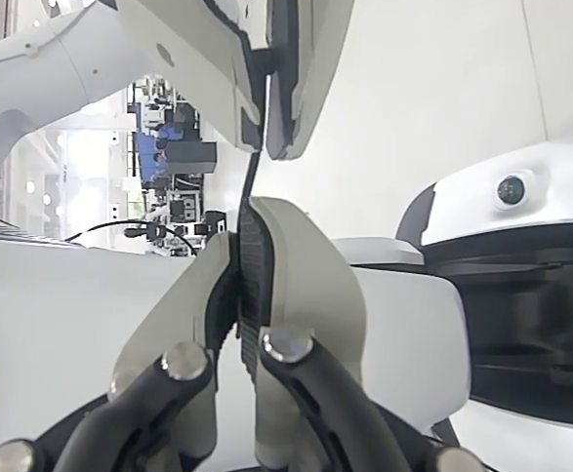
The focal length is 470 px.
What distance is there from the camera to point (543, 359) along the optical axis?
0.80 meters

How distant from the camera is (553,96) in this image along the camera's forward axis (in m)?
1.26

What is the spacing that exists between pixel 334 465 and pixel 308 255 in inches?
1.79

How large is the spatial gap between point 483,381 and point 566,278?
0.753 ft

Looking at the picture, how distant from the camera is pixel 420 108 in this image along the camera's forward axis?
5.998 ft

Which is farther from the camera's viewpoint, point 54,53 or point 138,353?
point 54,53

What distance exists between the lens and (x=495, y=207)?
82.9 cm

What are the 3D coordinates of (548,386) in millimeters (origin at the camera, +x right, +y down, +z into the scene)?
(422, 240, 787)

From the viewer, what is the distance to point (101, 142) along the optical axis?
17.665 feet

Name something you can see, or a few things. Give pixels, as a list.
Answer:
- zip tie (253,177)

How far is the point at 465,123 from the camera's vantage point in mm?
1594

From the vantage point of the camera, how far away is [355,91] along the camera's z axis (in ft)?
7.63

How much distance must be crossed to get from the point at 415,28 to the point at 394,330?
168.7 centimetres

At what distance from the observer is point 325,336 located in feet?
0.32

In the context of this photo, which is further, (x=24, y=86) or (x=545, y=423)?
(x=545, y=423)

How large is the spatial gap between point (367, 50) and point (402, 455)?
2346 mm

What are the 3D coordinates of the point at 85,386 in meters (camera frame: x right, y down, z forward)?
(-0.144, 0.114, 0.335)
